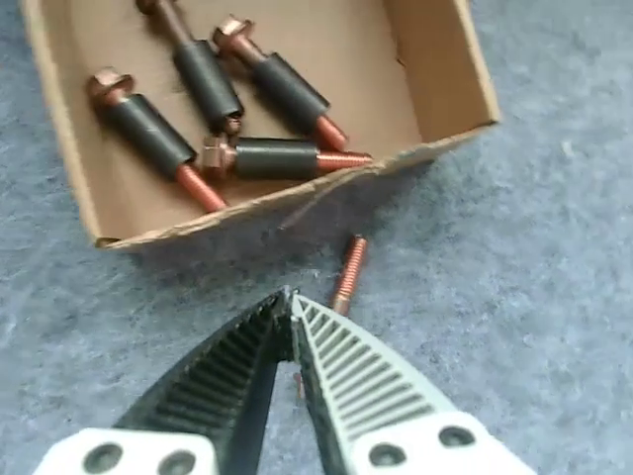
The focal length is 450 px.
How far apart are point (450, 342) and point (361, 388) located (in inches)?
5.29

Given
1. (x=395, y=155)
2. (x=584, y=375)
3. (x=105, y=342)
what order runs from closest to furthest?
(x=395, y=155)
(x=105, y=342)
(x=584, y=375)

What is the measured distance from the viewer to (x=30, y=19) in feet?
0.484

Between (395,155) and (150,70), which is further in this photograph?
(150,70)

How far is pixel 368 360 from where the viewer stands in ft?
0.327

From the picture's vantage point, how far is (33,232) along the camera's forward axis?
0.617ft

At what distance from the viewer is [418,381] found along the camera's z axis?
0.302ft

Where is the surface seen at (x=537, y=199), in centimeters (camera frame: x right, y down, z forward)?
(11.4, -1.9, 23.0)

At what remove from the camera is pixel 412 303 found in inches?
8.35

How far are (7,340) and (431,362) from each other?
0.182 metres

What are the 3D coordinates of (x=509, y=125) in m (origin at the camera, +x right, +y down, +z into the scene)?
(0.101, -0.058, 0.234)

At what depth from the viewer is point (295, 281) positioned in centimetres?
20.4

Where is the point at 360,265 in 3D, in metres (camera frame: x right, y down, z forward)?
(0.021, 0.014, 0.209)

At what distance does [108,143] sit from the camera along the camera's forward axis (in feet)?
0.633

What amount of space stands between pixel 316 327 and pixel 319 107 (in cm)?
11.8

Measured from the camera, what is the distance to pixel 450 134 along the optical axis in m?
0.198

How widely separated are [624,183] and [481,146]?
84mm

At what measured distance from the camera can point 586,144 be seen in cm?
24.0

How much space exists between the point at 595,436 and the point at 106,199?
0.813ft

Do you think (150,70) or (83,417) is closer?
(83,417)

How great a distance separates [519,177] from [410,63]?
81 mm

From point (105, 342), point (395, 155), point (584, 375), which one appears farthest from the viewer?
point (584, 375)
